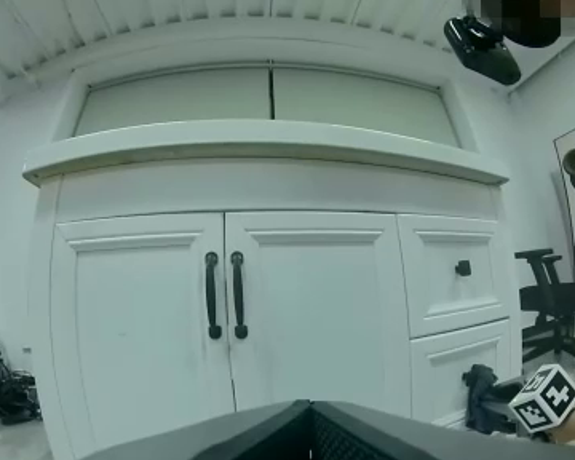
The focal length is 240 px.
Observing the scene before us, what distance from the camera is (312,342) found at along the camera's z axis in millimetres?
318

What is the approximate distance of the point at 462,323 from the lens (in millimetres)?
357

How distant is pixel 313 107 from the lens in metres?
1.88

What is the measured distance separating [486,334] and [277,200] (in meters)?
0.47

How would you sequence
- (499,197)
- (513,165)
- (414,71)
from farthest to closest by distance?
(414,71) > (513,165) > (499,197)

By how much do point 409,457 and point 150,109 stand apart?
2303 mm

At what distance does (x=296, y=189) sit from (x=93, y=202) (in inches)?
12.59

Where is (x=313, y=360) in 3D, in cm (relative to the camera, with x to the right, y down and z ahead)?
(3.7, 18.7, 31.0)

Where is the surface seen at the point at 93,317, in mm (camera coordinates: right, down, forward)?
(-284, 111, 282)

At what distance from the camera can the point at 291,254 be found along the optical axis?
0.36 metres

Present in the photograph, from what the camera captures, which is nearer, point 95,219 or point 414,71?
point 95,219

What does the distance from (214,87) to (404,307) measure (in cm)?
214.6

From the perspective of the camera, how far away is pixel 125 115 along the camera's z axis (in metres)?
1.74

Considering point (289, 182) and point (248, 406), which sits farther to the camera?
point (289, 182)

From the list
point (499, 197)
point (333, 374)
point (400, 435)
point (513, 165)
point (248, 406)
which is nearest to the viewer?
point (400, 435)

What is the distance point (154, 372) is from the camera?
272 mm

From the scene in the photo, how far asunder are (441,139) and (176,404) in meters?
2.51

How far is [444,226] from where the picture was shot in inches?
16.11

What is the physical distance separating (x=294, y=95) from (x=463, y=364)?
6.836 ft

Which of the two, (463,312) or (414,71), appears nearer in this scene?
(463,312)

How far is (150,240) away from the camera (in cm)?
32.8

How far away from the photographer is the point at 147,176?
355 mm

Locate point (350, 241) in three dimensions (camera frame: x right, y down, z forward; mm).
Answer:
(100, 17, 376)
